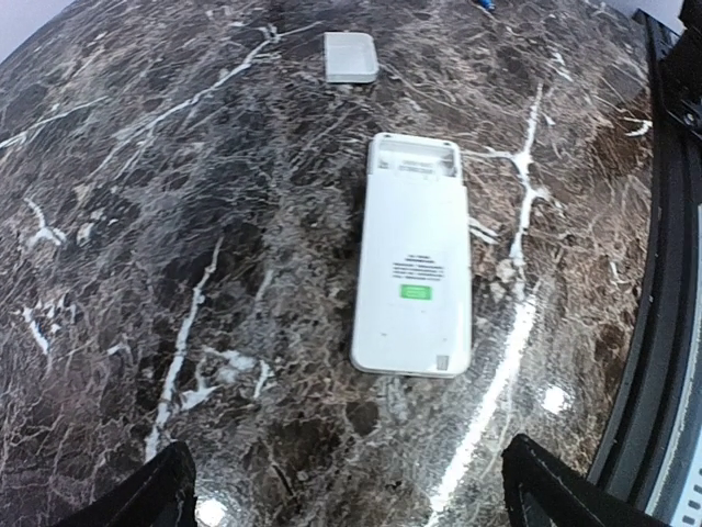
How much more distant from the viewpoint is the point at <70, 468> than the point at <166, 502>?
75 millimeters.
In terms of distance to the camera, which is greater: the point at <125, 138> or the point at <553, 312>?
The point at <125, 138>.
Tell me the distance from the viewpoint to the point at <637, 246>.
204 millimeters.
